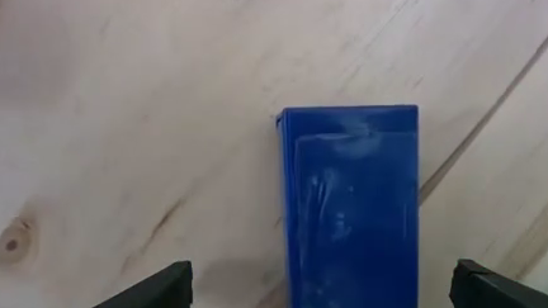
camera image wise should i go up or down to be aiming at the blue block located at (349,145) -> up
From where this photo was taken, how far away is the blue block? -> approximately 9.8 centimeters
sideways move needed to align with the blue block? -> 0.5 centimeters right
